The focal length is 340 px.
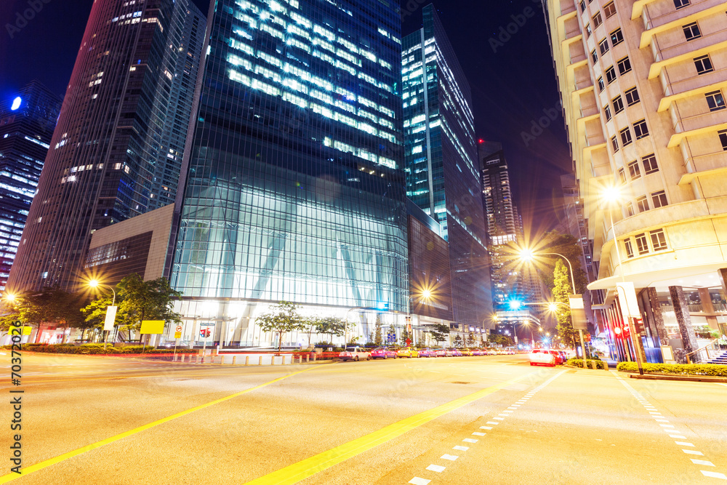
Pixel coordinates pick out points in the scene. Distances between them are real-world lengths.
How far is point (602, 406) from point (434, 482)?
30.0 feet

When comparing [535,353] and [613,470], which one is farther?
[535,353]

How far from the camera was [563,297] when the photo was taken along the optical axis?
150 feet

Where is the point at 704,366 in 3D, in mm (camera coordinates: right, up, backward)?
(20137, -7307, -20047)

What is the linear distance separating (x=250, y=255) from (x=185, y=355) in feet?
80.5

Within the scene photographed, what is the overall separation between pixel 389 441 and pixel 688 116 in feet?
121

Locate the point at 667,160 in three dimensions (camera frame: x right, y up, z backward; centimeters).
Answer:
(2552, 689, -2844)

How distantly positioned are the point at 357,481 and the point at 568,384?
16362mm

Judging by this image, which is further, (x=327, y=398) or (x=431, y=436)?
(x=327, y=398)

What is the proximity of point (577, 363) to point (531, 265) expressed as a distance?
1681 centimetres

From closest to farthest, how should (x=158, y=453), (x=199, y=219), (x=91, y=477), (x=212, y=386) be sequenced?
1. (x=91, y=477)
2. (x=158, y=453)
3. (x=212, y=386)
4. (x=199, y=219)

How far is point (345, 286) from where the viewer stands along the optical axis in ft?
244

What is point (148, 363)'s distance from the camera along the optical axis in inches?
1117

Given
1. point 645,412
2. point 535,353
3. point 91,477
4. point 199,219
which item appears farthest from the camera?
point 199,219

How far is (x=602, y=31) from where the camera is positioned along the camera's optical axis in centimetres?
3544

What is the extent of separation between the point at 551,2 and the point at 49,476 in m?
63.2

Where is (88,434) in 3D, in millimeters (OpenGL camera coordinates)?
(-5174, -3609, -6375)

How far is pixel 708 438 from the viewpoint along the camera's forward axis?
268 inches

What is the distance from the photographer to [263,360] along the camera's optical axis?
3666 cm

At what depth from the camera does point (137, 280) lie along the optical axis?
4594 cm

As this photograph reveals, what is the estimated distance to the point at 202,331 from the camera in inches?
1398

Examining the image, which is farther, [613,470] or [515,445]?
[515,445]

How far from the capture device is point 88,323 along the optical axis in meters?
57.9
